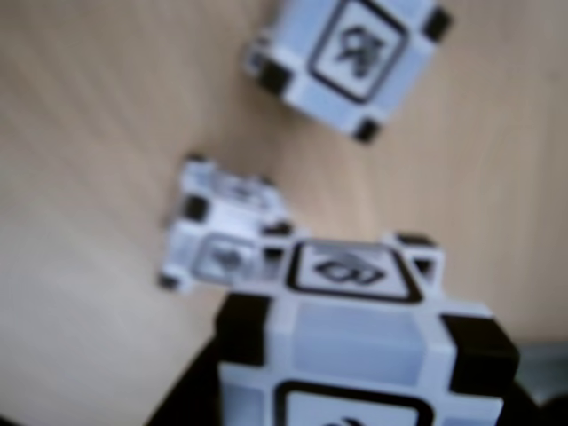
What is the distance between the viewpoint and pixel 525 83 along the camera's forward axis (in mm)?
134

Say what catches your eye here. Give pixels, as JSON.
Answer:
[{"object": "held cube", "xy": [355, 337]}]
